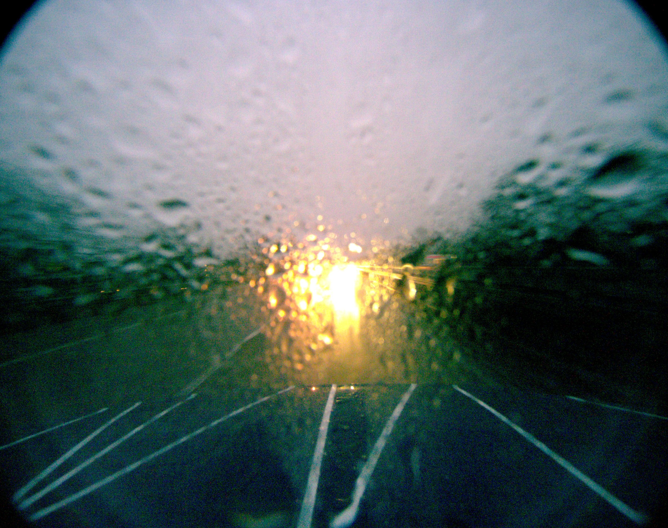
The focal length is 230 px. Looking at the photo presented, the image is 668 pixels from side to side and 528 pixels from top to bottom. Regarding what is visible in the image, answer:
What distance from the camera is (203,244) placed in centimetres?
2288

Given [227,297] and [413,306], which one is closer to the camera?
[413,306]

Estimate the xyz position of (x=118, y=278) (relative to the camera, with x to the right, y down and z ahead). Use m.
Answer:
(-18.25, 0.99, 19.75)

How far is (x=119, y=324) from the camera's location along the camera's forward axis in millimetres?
7679

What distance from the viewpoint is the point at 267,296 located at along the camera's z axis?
13.3 m

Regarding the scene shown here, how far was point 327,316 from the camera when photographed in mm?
7578

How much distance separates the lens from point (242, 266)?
43944 millimetres

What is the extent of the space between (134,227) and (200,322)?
65.1ft

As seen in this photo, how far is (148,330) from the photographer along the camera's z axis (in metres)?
6.77

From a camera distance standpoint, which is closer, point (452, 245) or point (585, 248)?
point (585, 248)

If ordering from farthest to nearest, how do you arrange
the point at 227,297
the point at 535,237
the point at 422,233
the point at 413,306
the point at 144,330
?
the point at 422,233, the point at 535,237, the point at 227,297, the point at 413,306, the point at 144,330

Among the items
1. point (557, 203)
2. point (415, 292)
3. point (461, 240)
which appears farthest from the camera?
point (461, 240)

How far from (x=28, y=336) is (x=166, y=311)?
3.50 meters

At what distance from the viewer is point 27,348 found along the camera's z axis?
18.1 ft

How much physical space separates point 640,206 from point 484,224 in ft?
42.9

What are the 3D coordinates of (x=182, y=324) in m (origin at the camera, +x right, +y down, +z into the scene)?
(-4.69, 1.79, 7.19)

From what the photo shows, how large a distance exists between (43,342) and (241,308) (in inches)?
199

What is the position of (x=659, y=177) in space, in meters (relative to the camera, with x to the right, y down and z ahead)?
(22.95, -6.29, 16.63)

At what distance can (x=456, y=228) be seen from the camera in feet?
153

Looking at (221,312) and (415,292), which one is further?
(415,292)

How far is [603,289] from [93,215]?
2698 cm

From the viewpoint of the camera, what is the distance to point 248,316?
317 inches

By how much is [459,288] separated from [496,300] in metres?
1.61
